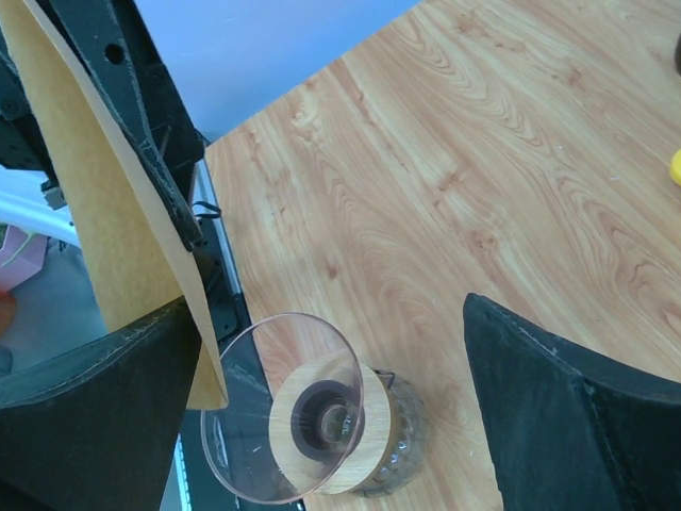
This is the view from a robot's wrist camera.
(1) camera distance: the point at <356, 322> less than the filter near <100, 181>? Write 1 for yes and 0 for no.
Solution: 0
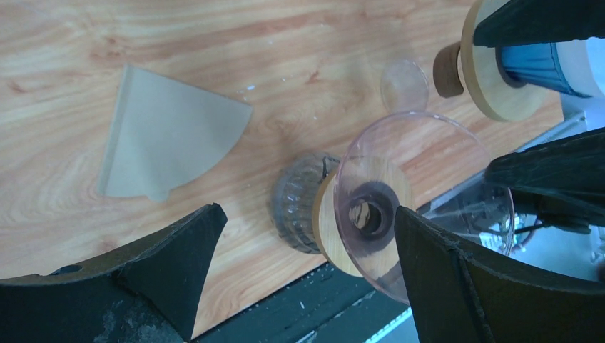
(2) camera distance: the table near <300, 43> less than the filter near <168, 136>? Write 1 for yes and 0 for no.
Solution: 0
